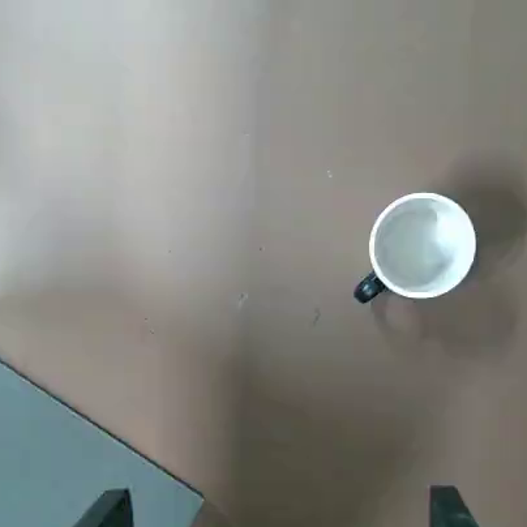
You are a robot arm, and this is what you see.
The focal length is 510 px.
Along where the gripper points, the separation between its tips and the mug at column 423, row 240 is 15.5 inches.
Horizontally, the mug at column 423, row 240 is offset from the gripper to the right.
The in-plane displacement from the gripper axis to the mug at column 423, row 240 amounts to 4.9 inches to the right and 3.5 inches up.
